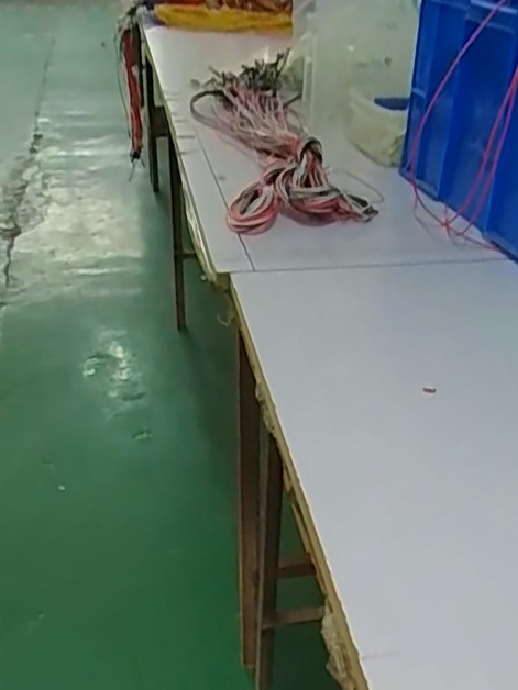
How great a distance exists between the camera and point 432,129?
0.97 m

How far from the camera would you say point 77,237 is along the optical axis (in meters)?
2.82

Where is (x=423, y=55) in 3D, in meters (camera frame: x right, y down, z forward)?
(0.225, -0.394, 1.000)

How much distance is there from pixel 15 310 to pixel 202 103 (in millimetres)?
1266

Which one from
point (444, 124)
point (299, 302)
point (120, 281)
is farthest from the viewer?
point (120, 281)

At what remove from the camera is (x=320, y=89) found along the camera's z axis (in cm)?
131.2

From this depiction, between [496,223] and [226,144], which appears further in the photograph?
[226,144]

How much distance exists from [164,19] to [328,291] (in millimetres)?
1528

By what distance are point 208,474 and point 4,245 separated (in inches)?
62.23

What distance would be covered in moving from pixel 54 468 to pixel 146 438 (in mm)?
235

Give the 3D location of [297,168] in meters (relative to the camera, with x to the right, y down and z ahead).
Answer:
(0.052, -0.235, 0.978)

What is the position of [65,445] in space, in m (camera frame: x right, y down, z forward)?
(-0.484, 0.252, 1.793)

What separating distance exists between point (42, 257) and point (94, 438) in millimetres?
1072

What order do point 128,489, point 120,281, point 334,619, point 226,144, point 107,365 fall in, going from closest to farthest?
1. point 334,619
2. point 226,144
3. point 128,489
4. point 107,365
5. point 120,281

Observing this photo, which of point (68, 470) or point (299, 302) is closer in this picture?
point (299, 302)

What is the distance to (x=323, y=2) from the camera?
51.08 inches

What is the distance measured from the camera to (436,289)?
2.826 ft

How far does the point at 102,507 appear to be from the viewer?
1.71 metres

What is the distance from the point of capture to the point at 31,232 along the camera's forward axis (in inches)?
110.02

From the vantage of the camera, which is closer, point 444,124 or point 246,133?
point 444,124

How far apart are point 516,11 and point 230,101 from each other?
0.70 meters

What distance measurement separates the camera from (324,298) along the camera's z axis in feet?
2.81

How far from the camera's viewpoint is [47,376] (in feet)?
6.62
